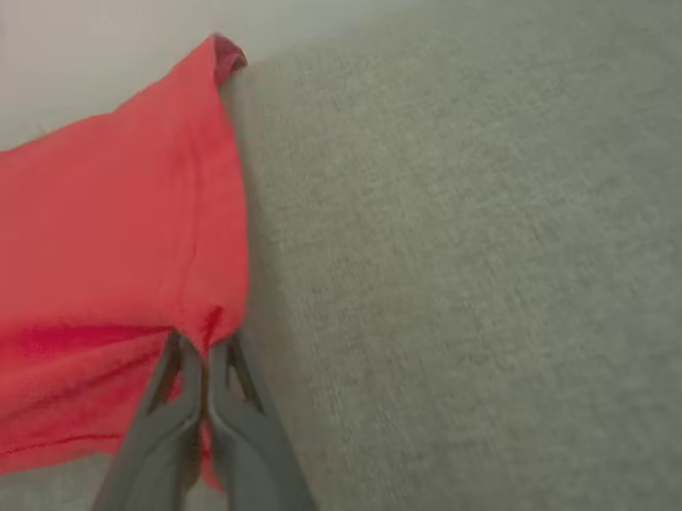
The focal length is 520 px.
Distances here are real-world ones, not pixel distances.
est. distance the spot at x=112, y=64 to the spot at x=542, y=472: 36.1 centimetres.
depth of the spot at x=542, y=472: 11.3 centimetres.
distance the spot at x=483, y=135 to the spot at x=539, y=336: 7.0 centimetres.
